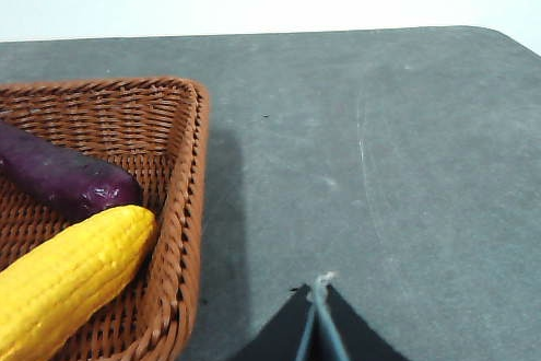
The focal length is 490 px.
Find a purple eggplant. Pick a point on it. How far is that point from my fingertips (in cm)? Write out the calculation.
Where the fingertips would meet: pixel (321, 293), depth: about 13.4 cm
Purple eggplant: pixel (56, 172), depth: about 29.9 cm
Ahead = object depth - fingertip depth = 29.9 - 13.4 = 16.5 cm
Right of the fingertips: about -16.0 cm
Down from the fingertips: about -4.2 cm
Distance = sqrt(ahead^2 + right^2 + down^2) = sqrt(16.5^2 + (-16.0)^2 + (-4.2)^2) = 23.4 cm
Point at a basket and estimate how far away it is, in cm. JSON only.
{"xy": [178, 211], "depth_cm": 25.0}
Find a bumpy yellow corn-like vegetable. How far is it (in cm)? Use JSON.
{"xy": [45, 287], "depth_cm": 21.9}
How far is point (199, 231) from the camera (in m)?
0.245
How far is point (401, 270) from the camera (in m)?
0.309
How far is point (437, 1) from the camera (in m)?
0.728
